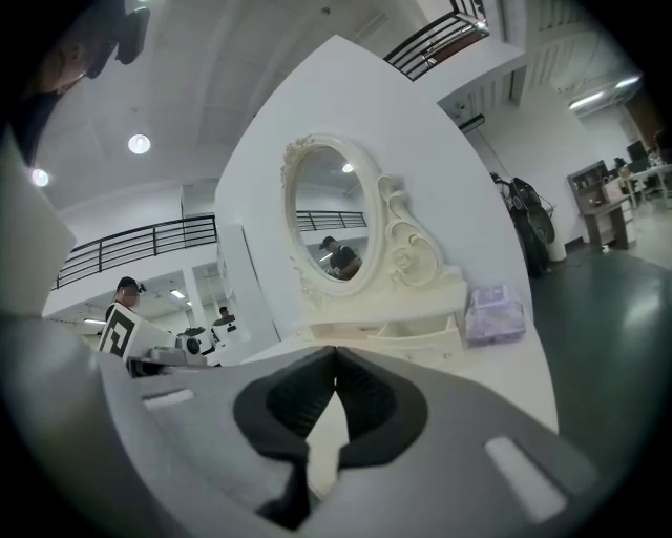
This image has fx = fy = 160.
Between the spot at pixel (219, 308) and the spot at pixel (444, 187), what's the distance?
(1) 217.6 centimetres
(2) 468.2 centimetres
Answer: (2)
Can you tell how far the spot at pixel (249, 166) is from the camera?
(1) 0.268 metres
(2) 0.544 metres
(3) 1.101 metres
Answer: (3)
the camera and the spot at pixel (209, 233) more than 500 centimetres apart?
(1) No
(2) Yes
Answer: (1)
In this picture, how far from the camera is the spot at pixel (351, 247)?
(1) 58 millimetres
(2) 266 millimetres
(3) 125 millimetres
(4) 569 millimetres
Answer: (4)
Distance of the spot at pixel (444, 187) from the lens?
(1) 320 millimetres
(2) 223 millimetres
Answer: (1)
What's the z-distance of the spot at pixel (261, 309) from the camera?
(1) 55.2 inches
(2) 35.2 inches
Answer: (1)
